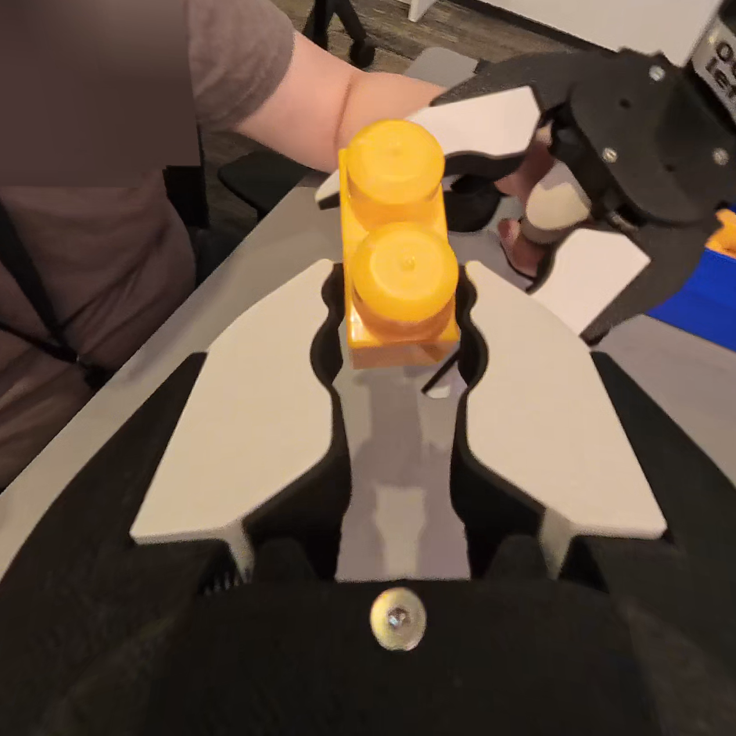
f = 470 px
Is point column 714, row 592 more than 2.8cm from where the picture was taken? Answer yes or no. Answer: yes
Quick one: point column 250, row 243 nearer the lens than point column 225, row 428? Answer yes or no. Answer: no
Camera-to-point column 36, row 415 range? (in centimeters) Round it. Tell me briefly. Answer: Estimated at 39cm.
Which is nearer to the camera, would you say: point column 7, row 428 or point column 623, row 29? Answer in a sentence. Answer: It looks like point column 7, row 428 is nearer.
Checking: how far is point column 7, row 428 from point column 361, row 7? (in centimeters) Round it. Tell me briefly. Answer: Around 265cm, point to point.
